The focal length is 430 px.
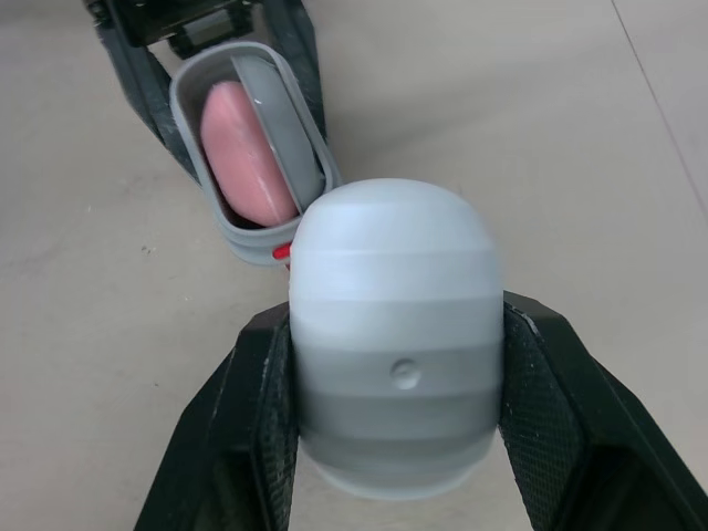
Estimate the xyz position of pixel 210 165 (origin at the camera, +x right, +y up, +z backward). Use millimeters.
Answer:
(-45, 31, -134)

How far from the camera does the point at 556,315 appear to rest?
0.251 feet

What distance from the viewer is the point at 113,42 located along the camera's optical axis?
14.5 cm

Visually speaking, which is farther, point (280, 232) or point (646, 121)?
point (646, 121)

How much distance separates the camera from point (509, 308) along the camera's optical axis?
84 mm

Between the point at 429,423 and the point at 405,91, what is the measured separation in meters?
0.196

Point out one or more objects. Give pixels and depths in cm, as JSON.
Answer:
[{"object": "lid", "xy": [392, 364], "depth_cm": 7.4}]

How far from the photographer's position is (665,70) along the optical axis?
0.816 feet

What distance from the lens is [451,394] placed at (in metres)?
0.076

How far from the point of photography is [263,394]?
6.4cm

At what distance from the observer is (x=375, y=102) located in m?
0.226

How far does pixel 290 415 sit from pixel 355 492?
19 millimetres

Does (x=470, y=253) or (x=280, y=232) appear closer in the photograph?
(x=470, y=253)

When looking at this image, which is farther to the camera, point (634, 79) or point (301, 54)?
point (634, 79)

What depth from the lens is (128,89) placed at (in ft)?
0.478

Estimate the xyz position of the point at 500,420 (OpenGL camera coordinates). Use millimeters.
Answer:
(29, -31, -86)

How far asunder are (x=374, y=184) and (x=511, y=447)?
57 mm

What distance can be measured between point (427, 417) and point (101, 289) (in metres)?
0.188
